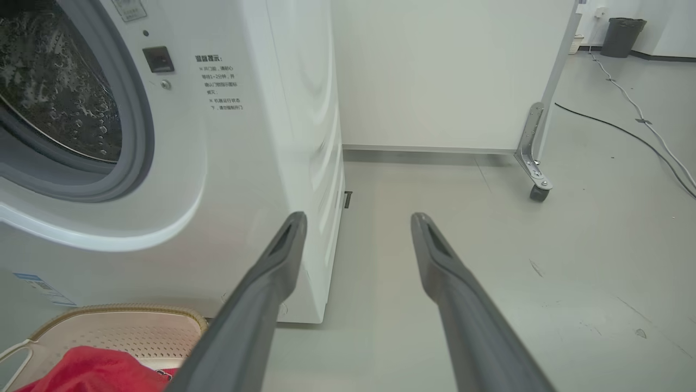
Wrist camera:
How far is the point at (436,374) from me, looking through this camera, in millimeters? 426 mm
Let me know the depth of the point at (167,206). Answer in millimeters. 333 mm
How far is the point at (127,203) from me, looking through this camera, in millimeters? 339 mm
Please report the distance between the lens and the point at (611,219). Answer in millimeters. 676 mm
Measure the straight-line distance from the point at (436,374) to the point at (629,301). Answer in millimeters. 429 mm
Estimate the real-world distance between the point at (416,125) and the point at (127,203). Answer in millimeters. 737 mm
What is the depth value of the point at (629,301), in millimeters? 498 mm
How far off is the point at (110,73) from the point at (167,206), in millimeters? 160 mm
